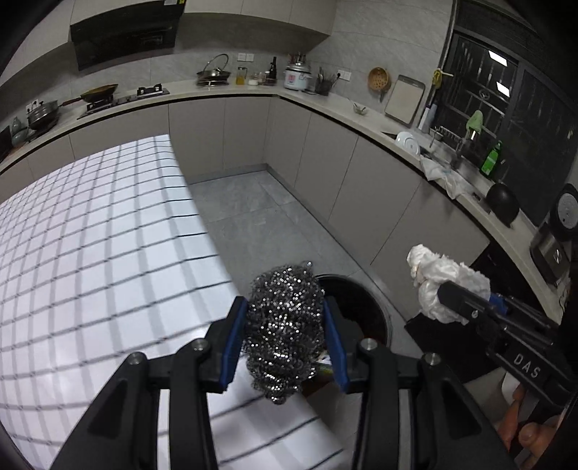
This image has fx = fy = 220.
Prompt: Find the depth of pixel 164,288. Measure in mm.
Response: ~199 millimetres

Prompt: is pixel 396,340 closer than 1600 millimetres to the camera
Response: Yep

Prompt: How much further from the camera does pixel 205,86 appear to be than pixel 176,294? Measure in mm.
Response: ~1191 millimetres

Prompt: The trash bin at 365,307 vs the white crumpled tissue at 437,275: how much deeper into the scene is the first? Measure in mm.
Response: ~360 millimetres

